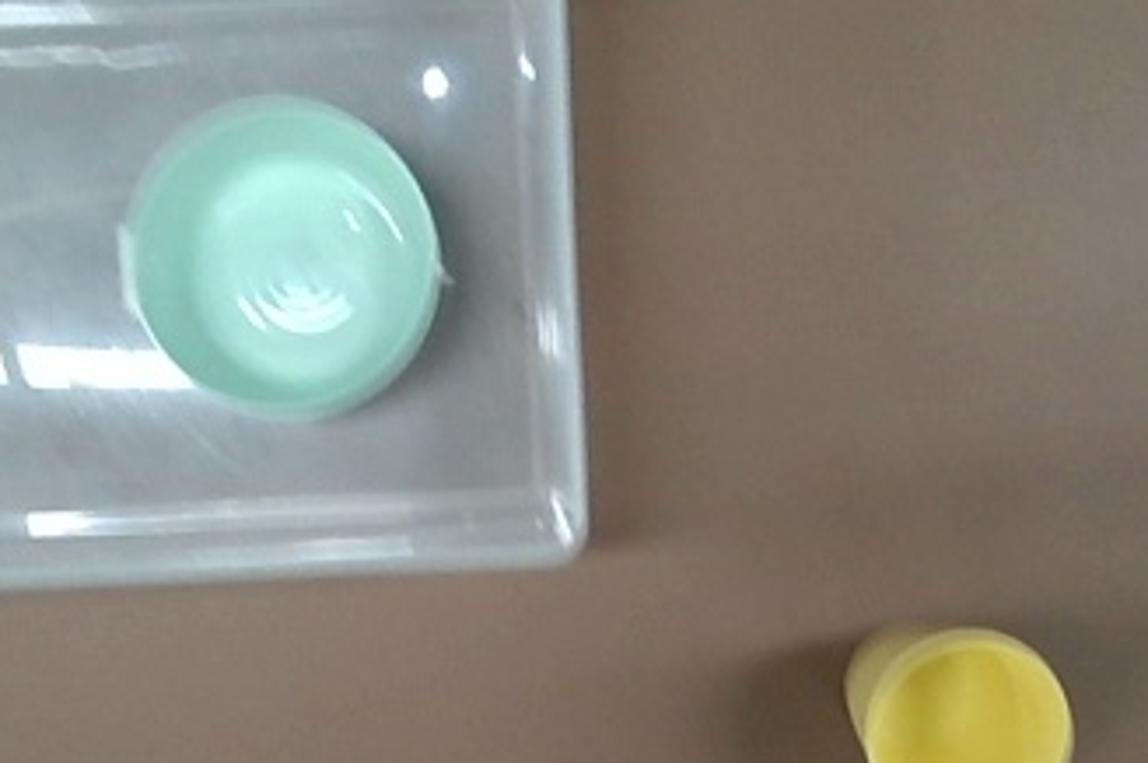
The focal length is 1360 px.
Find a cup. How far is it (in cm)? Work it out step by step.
Position in the image: (960, 712)
Endpoints: (859, 733), (1072, 733)
Size in pixels = 1072 - 859 = 213 px
Real size ≈ 7.9 cm
Depth = focal length · real size / size in pixels = 1360 · 7.9 / 213 = 50.4 cm
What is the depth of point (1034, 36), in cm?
56.7
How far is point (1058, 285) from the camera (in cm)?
57.6
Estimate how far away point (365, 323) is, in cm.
56.9
